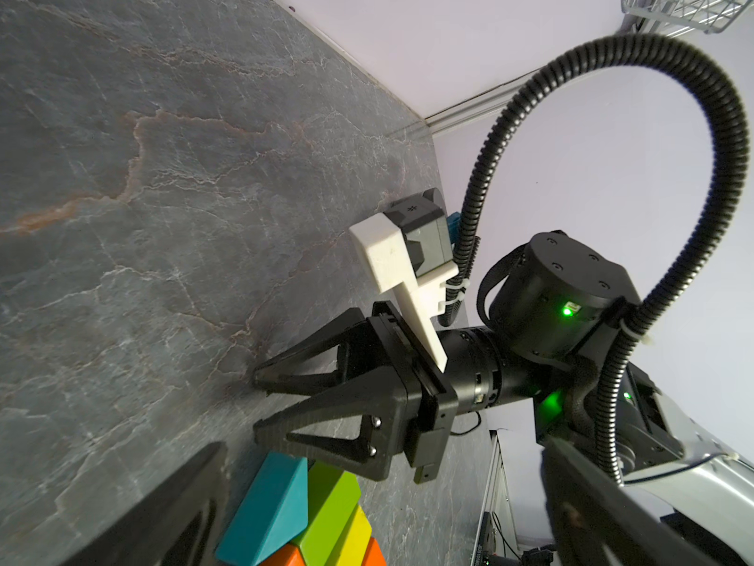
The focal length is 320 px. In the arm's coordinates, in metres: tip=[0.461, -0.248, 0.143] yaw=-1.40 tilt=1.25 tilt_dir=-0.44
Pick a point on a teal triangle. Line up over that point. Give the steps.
Teal triangle: pixel (268, 503)
Where the gripper would land: (154, 449)
Gap right in the image ≈ 0.055 m
Gap up in the image ≈ -0.027 m
Image right, in the arm's axes = (cos(yaw), sin(yaw)) = (cos(-1.40), sin(-1.40)) = (0.170, -0.985)
Image up, in the arm's axes = (-sin(yaw), cos(yaw)) = (0.985, 0.170)
Move = gap right × image right + gap up × image up = 0.055 × (0.170, -0.985) + (-0.027) × (0.985, 0.170) = (-0.017, -0.059) m
Goal = tip + move = (0.461, -0.248) + (-0.017, -0.059) = (0.444, -0.307) m
Distance to move = √((-0.017)² + (-0.059)²) = 0.061 m
Lined up before the move (within 0.02 m)? 0.061 ≥ 0.02, so no
